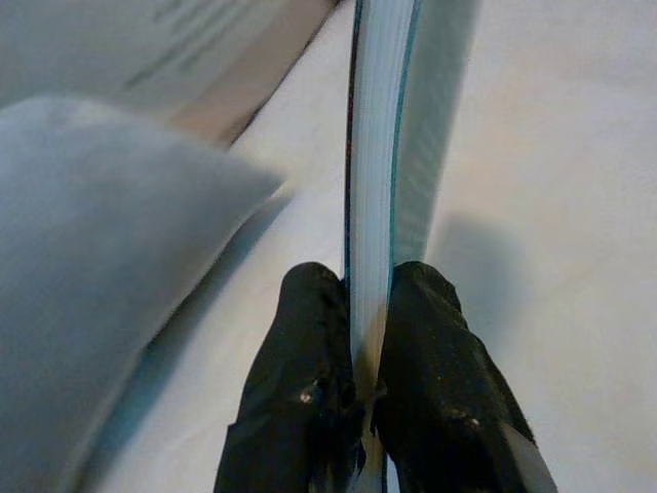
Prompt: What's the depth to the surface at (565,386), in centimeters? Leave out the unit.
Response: 22.3

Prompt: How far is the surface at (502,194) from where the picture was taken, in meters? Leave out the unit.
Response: 0.336

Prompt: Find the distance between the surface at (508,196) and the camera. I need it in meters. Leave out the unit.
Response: 0.332

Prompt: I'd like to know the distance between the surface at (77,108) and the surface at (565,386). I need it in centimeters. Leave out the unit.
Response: 39.1

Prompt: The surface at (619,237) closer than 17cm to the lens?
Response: No.

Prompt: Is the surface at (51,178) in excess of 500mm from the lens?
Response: No.

